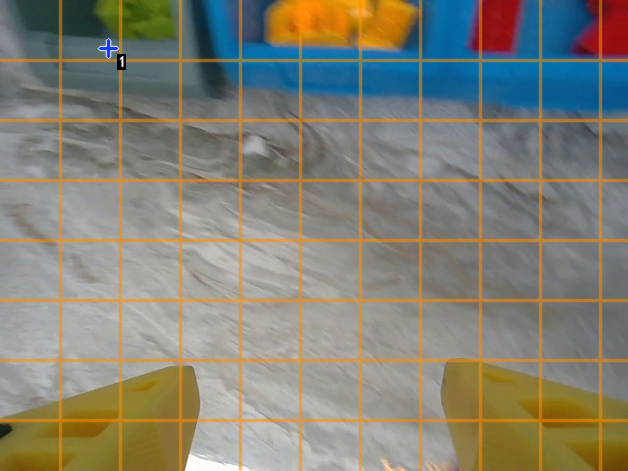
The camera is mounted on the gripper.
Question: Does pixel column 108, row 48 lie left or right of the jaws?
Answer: Left

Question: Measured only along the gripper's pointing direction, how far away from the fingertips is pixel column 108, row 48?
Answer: 0.245 m

